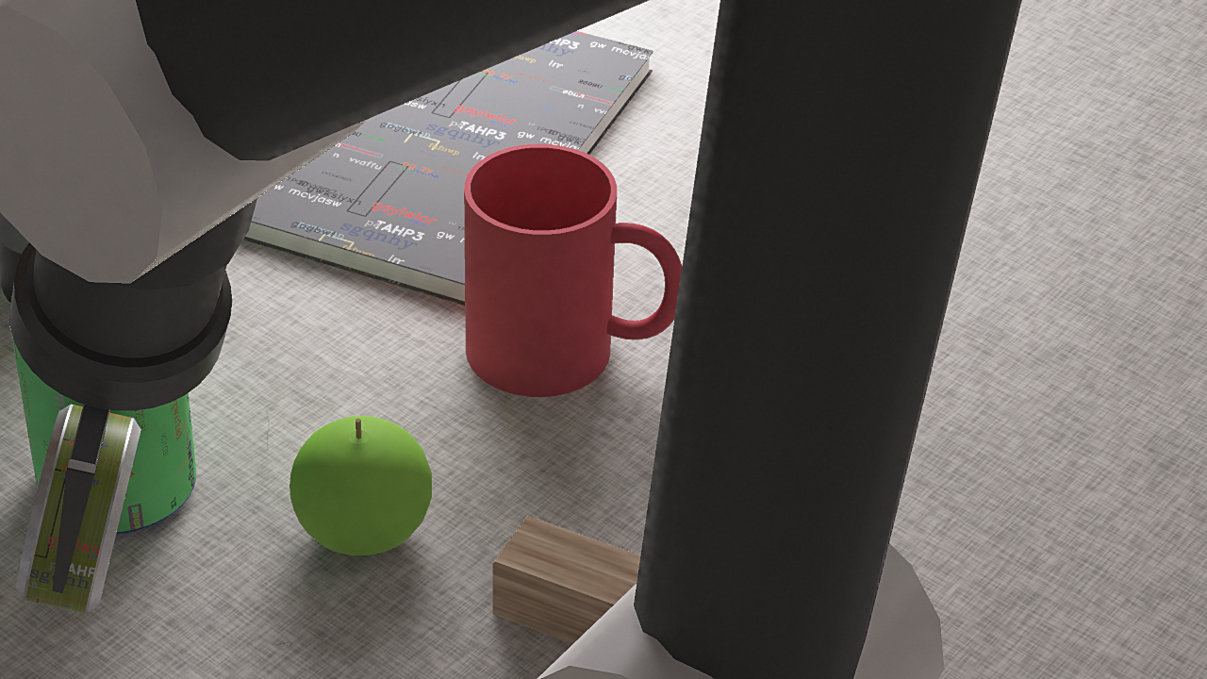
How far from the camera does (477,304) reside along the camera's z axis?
3.829 ft

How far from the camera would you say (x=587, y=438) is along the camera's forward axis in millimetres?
1163

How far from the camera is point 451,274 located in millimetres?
1235

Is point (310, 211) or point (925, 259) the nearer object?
point (925, 259)

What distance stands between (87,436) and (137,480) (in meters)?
0.21

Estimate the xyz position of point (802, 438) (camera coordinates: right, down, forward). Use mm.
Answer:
(56, 28, 665)

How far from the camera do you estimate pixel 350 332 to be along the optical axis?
4.003 feet

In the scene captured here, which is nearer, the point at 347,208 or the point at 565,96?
the point at 347,208

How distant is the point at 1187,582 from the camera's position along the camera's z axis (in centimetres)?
110.0

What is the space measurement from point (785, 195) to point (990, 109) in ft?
0.18

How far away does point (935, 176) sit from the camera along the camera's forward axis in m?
0.61

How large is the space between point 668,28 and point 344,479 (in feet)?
1.61

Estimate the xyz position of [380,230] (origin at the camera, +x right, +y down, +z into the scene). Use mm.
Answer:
(-118, -58, 1262)

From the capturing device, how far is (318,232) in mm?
1260

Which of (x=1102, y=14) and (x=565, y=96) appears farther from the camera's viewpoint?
(x=1102, y=14)

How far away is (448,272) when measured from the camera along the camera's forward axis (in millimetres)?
1237

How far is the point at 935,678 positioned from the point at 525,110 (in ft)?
2.03

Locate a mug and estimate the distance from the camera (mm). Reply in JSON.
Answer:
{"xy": [551, 275], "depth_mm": 1137}
